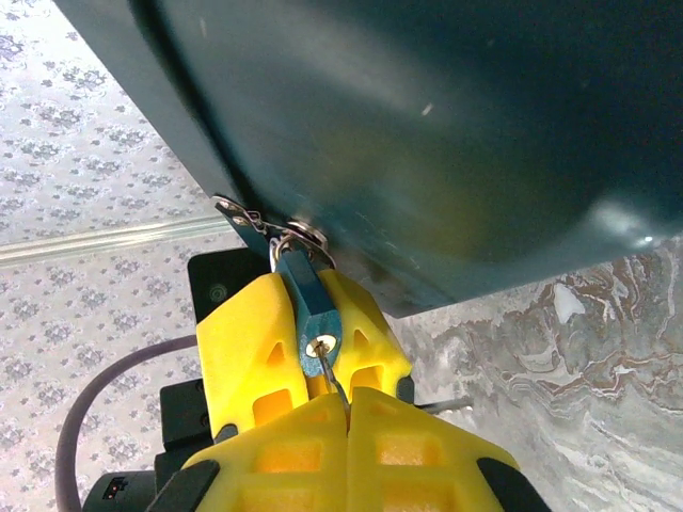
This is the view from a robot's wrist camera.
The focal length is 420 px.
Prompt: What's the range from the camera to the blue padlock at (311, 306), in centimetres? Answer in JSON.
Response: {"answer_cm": 9.9}

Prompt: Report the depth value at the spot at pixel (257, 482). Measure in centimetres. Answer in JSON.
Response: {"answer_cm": 5.9}

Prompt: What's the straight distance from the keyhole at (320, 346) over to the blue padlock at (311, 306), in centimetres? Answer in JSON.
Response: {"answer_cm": 1.2}

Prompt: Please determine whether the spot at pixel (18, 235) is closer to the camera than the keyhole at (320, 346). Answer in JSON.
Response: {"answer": false}

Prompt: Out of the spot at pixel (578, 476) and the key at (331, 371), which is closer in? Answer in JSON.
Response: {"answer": "key at (331, 371)"}

